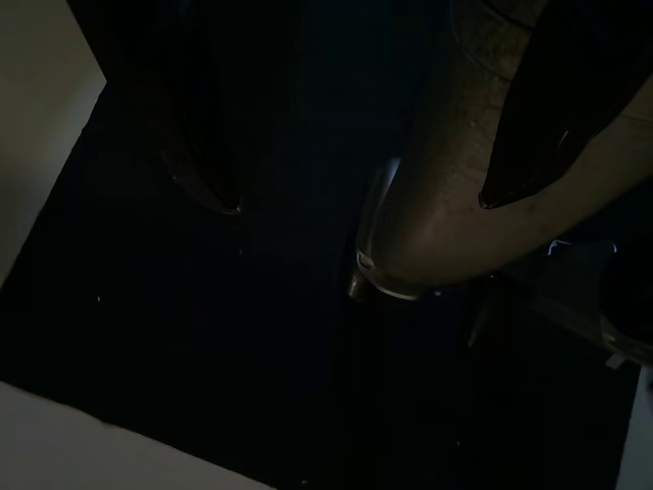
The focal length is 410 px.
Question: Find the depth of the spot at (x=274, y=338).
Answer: Around 63.1 cm

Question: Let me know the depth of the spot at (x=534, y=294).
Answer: Around 46.5 cm

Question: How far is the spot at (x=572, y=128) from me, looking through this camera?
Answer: Around 7.6 cm

